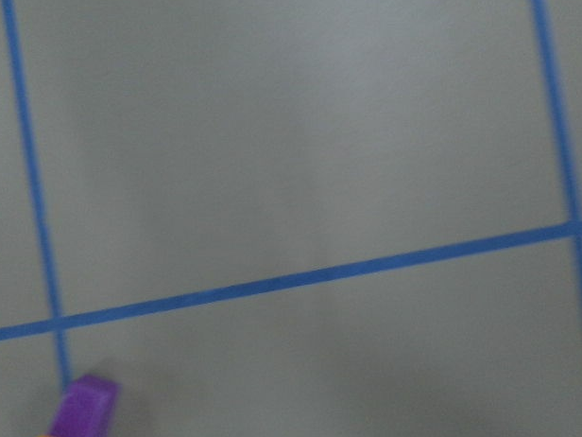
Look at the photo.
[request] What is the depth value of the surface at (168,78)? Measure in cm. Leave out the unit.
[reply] 34
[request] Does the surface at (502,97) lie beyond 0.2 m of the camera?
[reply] Yep
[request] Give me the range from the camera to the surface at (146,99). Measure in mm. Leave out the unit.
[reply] 343
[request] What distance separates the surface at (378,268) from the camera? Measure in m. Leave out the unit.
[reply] 0.32
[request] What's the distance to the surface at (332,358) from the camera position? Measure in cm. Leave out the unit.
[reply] 33
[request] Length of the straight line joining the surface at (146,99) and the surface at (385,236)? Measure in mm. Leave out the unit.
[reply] 213
